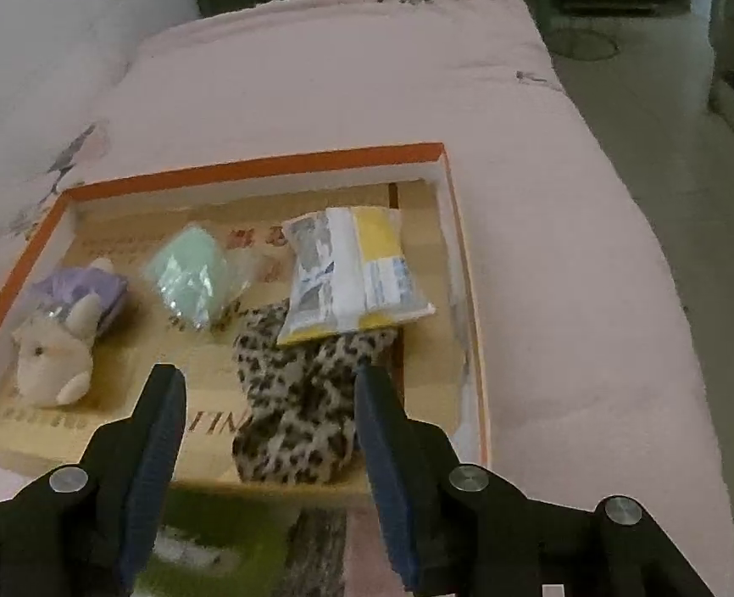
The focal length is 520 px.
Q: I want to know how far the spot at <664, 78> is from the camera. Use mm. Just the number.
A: 1454
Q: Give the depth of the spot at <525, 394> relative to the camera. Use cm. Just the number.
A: 25.0
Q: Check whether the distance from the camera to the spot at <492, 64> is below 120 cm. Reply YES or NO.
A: YES
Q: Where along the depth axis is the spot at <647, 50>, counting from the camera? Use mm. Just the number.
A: 1595
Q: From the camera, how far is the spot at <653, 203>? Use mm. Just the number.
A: 1095
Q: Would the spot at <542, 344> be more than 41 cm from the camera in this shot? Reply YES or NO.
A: NO
